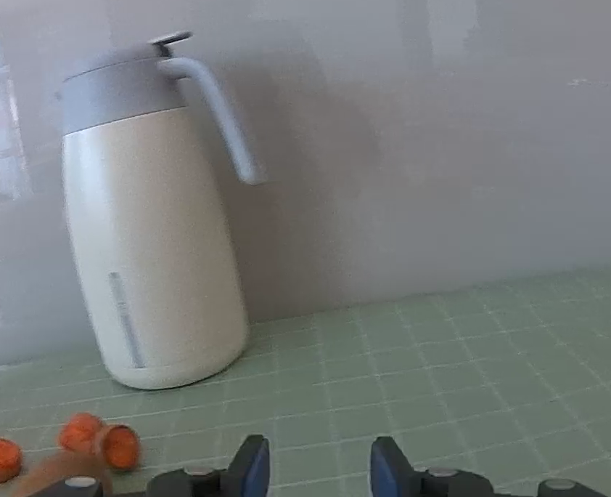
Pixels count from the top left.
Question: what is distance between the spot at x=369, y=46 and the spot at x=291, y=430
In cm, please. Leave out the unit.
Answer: 34

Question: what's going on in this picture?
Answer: a cream jug with a grey lid and handle stands on a green gridded surface against a pale wall, with some small orange things nearby and gripper tips at the bottom edge.

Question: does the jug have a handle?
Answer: yes, it has a handle on its right side.

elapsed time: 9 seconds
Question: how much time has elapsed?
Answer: 9 seconds

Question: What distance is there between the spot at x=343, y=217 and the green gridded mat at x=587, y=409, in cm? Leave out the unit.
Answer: 28

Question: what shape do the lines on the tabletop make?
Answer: a grid of squares

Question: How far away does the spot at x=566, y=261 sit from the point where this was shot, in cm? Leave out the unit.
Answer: 51

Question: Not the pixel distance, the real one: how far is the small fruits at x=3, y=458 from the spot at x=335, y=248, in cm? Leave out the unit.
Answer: 34

